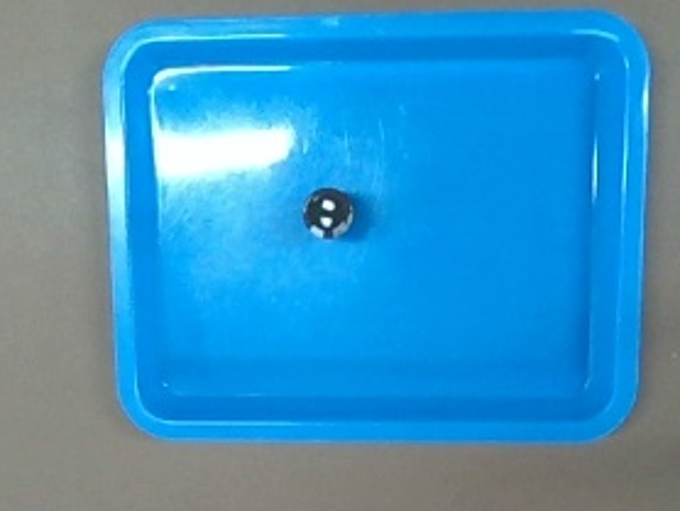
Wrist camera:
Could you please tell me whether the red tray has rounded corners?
Yes, but the tray is blue.
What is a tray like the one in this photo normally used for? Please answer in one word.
Holding
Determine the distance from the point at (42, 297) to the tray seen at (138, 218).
Around 0.091 m
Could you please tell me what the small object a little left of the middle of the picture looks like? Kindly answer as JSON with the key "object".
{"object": "shiny dark ball"}
